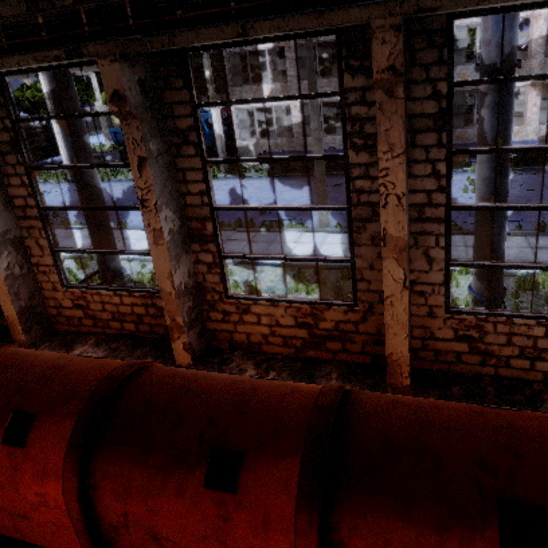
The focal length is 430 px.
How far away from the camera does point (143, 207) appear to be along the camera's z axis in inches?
322

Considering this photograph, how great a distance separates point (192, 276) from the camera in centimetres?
942

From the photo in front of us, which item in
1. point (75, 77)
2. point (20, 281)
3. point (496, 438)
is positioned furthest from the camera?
point (75, 77)

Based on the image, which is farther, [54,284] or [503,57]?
[54,284]

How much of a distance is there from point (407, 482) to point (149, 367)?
386cm

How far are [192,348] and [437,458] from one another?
608 centimetres

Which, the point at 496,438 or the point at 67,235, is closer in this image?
the point at 496,438

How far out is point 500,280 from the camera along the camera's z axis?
27.8ft

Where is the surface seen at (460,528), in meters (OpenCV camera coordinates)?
(1.75, 2.33, 4.32)

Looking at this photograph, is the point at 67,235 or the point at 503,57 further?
the point at 67,235

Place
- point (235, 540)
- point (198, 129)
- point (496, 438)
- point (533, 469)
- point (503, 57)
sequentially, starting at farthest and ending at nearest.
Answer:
point (198, 129) → point (503, 57) → point (235, 540) → point (496, 438) → point (533, 469)

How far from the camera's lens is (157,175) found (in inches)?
314

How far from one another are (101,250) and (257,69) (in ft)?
82.1

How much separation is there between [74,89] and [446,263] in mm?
9180

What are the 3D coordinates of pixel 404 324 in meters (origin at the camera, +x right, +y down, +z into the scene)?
(2.27, 0.83, 7.51)

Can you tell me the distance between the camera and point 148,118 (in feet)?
24.8

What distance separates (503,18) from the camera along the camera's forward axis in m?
6.27

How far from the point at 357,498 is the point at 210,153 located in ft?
94.6

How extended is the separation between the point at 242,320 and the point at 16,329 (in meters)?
5.77

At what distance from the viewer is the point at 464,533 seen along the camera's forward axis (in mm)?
4303

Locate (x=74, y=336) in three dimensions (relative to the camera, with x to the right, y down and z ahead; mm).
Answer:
(-5002, 1482, 11467)

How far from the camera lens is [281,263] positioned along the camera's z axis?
1468 centimetres

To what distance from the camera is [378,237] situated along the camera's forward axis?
7752mm
